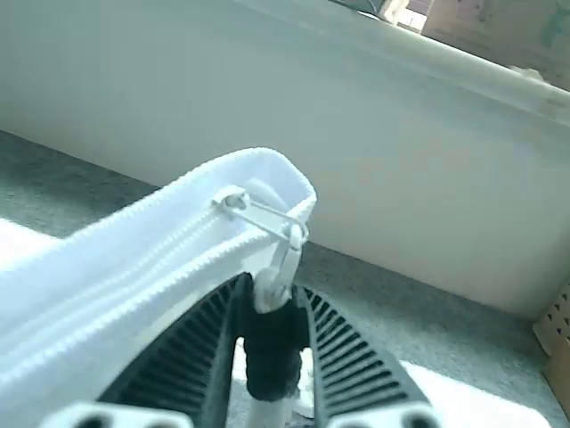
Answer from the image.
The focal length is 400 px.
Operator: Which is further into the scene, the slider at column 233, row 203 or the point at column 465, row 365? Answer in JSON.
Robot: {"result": "point at column 465, row 365"}
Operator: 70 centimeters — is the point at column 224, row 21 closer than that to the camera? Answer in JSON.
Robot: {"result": true}
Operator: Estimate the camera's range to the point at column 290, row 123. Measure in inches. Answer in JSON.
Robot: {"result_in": 18.2}
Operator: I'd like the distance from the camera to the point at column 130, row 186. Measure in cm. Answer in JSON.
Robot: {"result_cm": 46.7}
